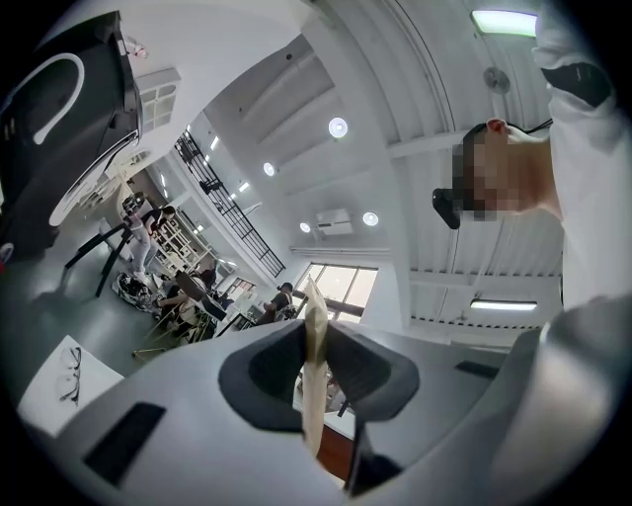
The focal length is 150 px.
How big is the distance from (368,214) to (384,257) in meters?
1.741

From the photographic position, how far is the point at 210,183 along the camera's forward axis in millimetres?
4714

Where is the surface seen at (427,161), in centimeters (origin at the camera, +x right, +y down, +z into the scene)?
(108.7, -87.5, 112.9)

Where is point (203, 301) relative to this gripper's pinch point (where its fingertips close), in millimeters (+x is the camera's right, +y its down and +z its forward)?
(-806, 311, 777)

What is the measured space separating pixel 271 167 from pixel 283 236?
3388 mm

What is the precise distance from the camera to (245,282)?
720.1 cm

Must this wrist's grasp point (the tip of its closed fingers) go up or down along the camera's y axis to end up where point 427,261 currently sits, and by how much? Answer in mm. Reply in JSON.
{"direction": "down", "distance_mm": 106}

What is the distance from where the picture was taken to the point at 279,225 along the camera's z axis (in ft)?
23.745

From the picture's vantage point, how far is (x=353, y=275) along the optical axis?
5.603 metres

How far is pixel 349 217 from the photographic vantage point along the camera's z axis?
5297mm

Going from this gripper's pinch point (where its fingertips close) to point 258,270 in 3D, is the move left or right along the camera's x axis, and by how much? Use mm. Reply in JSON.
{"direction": "left", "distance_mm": 2462}

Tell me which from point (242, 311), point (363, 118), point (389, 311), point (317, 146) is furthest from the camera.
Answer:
point (317, 146)

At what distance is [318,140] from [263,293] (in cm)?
646.4

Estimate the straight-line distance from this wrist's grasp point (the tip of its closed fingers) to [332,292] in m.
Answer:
5.550

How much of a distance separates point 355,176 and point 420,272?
3742 millimetres

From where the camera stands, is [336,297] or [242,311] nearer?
[242,311]

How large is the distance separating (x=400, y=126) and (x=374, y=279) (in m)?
4.418

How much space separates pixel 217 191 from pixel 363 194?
5.581 m

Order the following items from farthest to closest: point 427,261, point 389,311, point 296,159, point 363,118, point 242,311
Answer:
1. point 296,159
2. point 389,311
3. point 242,311
4. point 427,261
5. point 363,118

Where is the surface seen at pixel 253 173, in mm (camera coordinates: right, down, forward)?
(-2714, -3364, 5774)

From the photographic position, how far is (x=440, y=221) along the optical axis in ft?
4.780

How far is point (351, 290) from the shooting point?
5.080 metres

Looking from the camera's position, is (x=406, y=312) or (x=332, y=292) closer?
(x=406, y=312)

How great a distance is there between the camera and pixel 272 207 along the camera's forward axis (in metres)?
6.644

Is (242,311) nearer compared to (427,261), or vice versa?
(427,261)

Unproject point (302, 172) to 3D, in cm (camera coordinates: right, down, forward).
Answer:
(-52.2, -310.2, 548.2)

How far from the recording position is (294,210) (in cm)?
679.6
